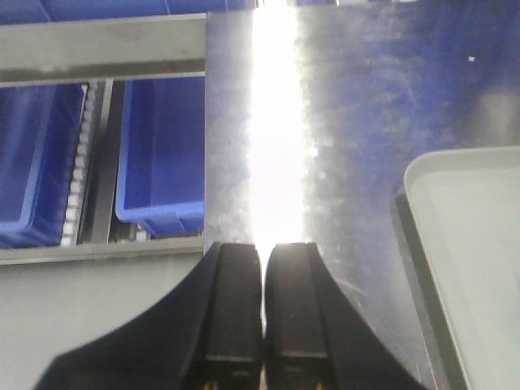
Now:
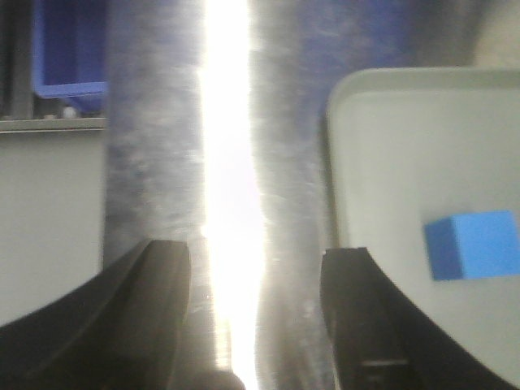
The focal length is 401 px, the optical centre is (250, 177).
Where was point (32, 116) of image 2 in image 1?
[108, 241]
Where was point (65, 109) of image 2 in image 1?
[137, 234]
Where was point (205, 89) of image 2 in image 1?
[287, 178]
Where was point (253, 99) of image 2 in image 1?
[330, 184]
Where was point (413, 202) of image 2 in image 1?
[503, 269]
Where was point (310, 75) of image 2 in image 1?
[379, 162]
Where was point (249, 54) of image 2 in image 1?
[322, 149]
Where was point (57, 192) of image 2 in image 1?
[120, 318]
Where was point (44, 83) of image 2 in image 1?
[125, 207]
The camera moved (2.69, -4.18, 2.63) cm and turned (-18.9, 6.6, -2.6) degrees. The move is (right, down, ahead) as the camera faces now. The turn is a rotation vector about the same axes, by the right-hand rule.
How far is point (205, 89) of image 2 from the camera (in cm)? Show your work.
Match in image 1: (287, 178)
Lens distortion: small
Corrected for the turn = (287, 178) rotated by (18.9, -6.6, 2.6) degrees = (244, 42)
Disparity in y = 42 - 89 = -47 px
Pixels from centre = 42 - 177 = -135 px
Depth = (focal length * move down - pixels from centre * move ahead) / disparity = (401 * (-4.18) - (-135) * 2.63) / (-47) = (-1676.18 - (-355.05)) / (-47) = -1321.13 / (-47) = 28.1 cm
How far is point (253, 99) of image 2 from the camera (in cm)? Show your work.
Match in image 1: (330, 184)
Lens distortion: small
Corrected for the turn = (330, 184) rotated by (18.9, -6.6, 2.6) degrees = (288, 51)
Disparity in y = 51 - 99 = -48 px
Pixels from centre = 51 - 177 = -126 px
Depth = (focal length * move down - pixels from centre * move ahead) / disparity = (401 * (-4.18) - (-126) * 2.63) / (-48) = (-1676.18 - (-331.38)) / (-48) = -1344.8 / (-48) = 28.0 cm
